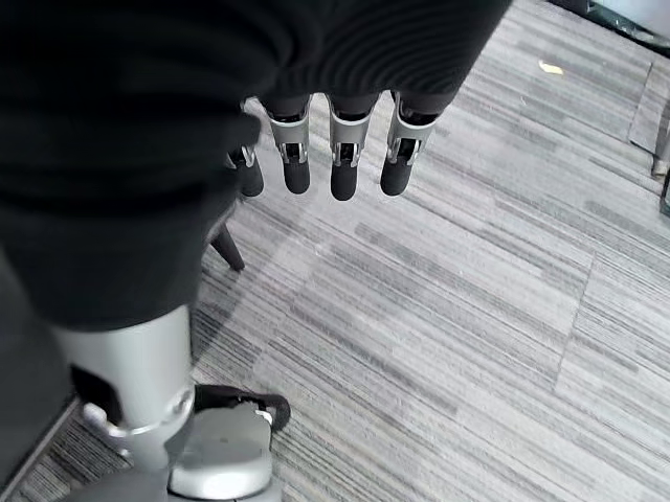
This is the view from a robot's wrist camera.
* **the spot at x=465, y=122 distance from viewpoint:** 73 cm.
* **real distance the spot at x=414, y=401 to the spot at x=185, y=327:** 52 cm.
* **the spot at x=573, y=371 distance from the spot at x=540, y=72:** 68 cm.
